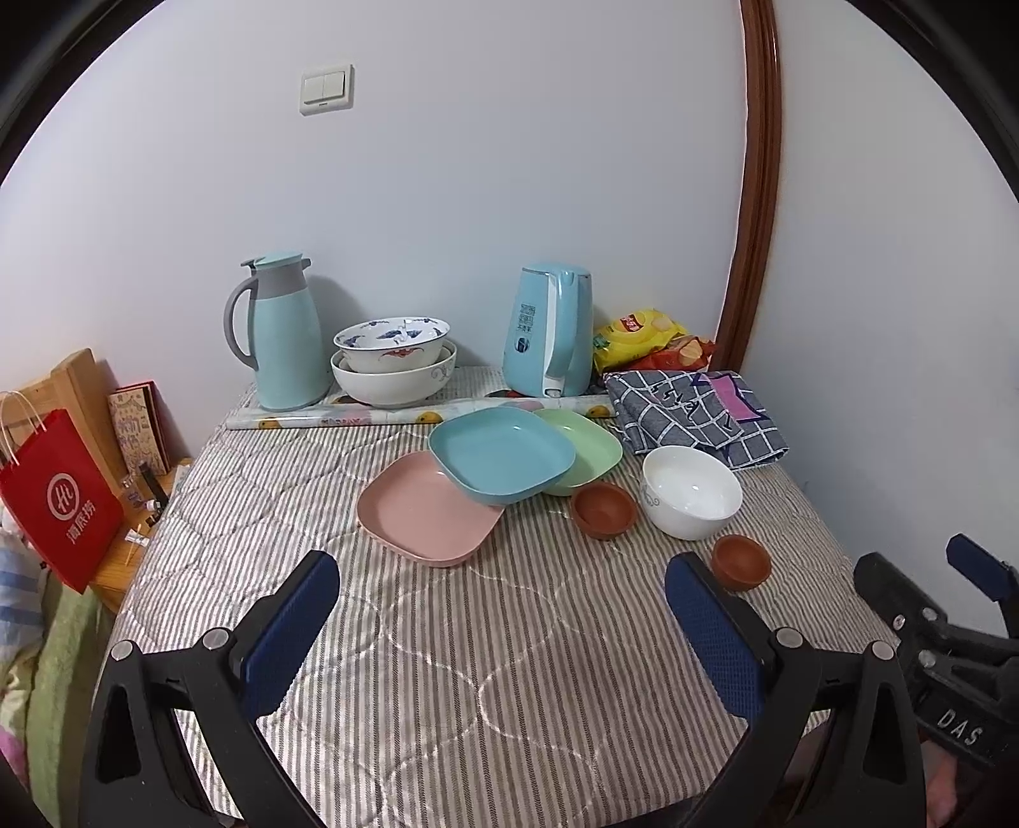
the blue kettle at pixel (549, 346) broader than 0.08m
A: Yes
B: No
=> A
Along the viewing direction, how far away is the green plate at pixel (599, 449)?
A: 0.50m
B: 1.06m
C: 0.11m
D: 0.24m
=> A
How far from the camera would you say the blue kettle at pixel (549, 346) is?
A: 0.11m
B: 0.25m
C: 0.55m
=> C
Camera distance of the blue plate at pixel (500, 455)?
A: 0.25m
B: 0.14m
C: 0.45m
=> C
